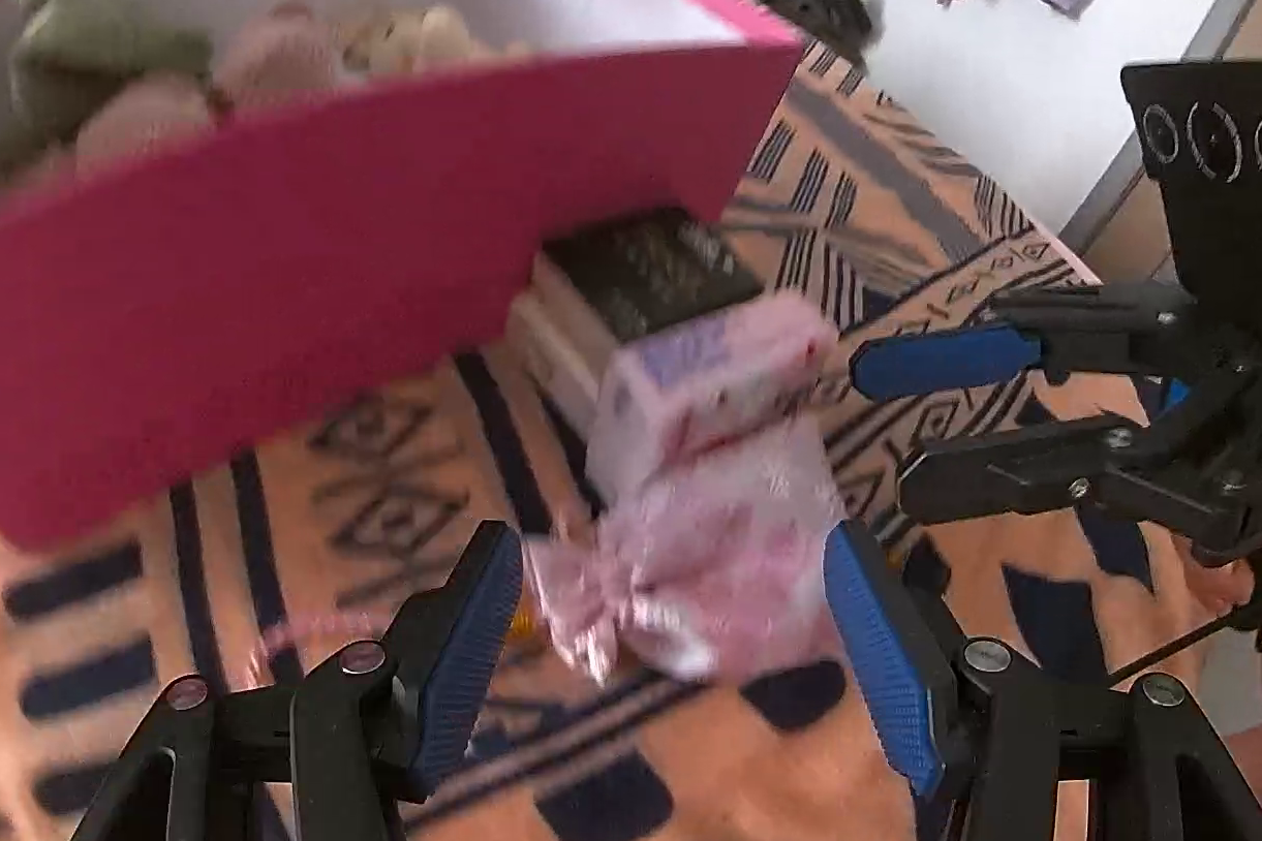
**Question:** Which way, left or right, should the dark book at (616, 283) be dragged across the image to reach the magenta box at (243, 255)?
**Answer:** left

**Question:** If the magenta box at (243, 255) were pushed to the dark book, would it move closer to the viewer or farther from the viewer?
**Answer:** farther

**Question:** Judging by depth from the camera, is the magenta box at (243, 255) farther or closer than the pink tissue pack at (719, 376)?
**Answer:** closer

